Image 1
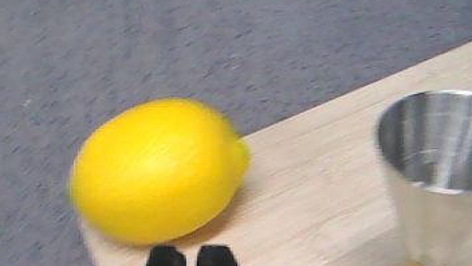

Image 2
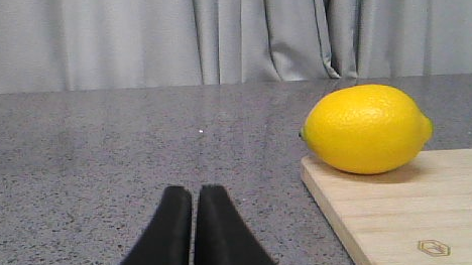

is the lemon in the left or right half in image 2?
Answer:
right
